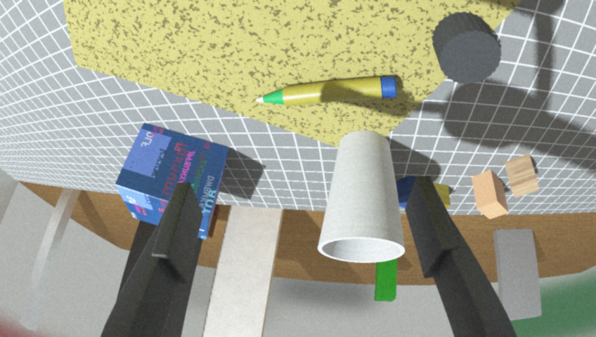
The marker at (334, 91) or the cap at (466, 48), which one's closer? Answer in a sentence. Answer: The cap sits closer.
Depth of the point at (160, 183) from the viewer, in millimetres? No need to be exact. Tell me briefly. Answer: Approximately 258 mm.
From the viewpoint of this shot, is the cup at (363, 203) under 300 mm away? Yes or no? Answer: yes
